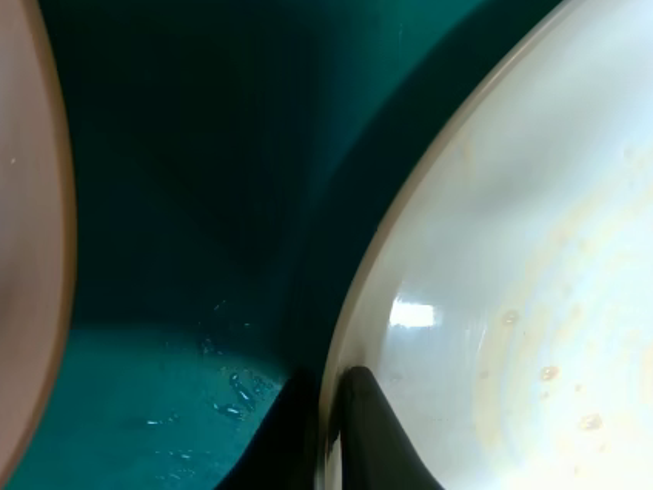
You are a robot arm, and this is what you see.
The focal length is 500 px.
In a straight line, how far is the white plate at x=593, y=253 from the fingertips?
2.2 inches
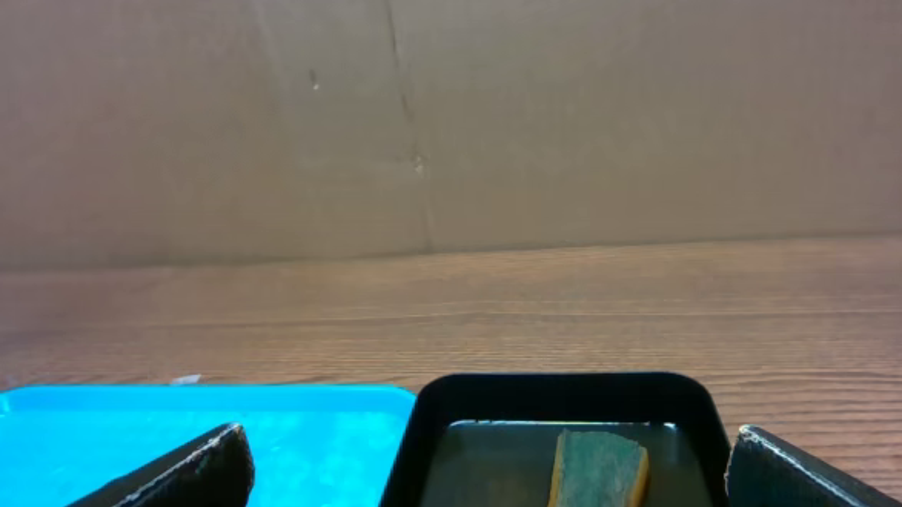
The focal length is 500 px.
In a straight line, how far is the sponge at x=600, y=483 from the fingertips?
7.9 inches
